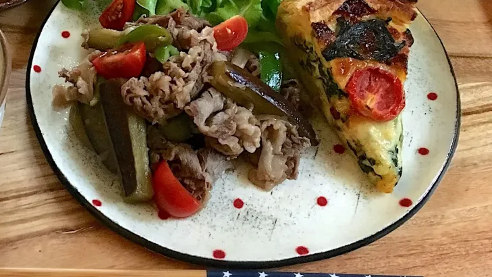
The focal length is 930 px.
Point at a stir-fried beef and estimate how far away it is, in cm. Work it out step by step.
Pixel: (204, 109)
Endpoints: (91, 55), (299, 155)
Size in pixels = √((299 − 91)² + (155 − 55)²) = 231 px
Actual size ≈ 10.8 cm
Depth = focal length × actual size / size in pixels = 930 × 10.8 / 231 = 43.5 cm
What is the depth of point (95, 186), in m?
0.427
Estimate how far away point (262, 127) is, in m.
0.438
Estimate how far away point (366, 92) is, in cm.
44.3
